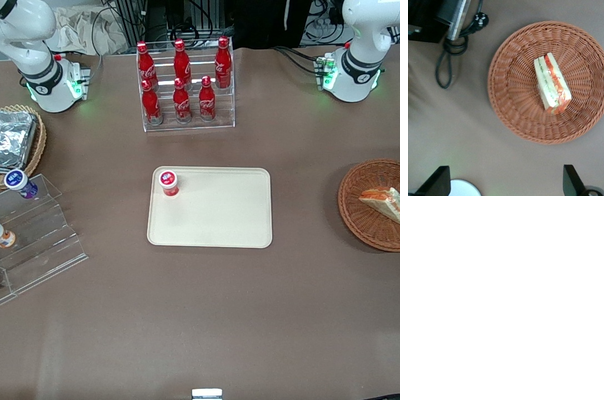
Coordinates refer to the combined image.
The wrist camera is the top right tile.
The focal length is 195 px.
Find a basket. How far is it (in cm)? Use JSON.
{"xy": [515, 82], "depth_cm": 50.3}
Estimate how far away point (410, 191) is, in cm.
64.5
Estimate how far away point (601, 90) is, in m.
0.463
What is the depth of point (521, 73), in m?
0.496
